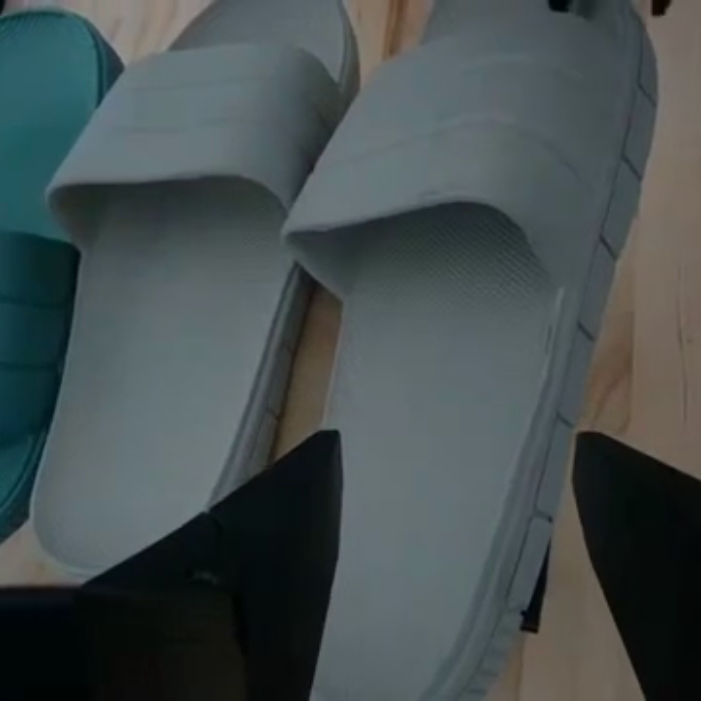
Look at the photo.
### What's the fingertip-to-target distance if the target is the strap-up grey slide near 199,145? I need it in cm. Use a full sentence.
The straight-line distance between the gripper tips and the strap-up grey slide near 199,145 is 16.6 centimeters.

